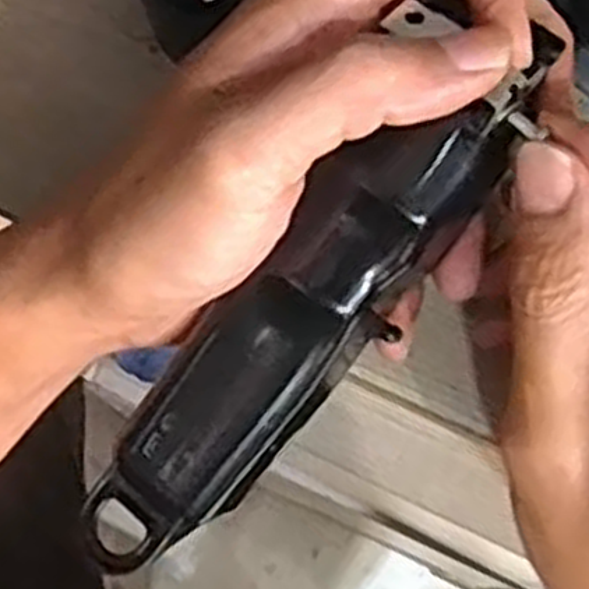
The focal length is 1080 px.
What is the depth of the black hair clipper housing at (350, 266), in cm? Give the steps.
Opposite edges: (538, 27), (125, 574)
True size: about 17.7 cm
Size in pixels = sqrt((538 - 125)^2 + (574 - 27)^2) = 685 px
Distance from the camera = focal length * true size / size in pixels = 1080 * 17.7 / 685 = 27.9 cm
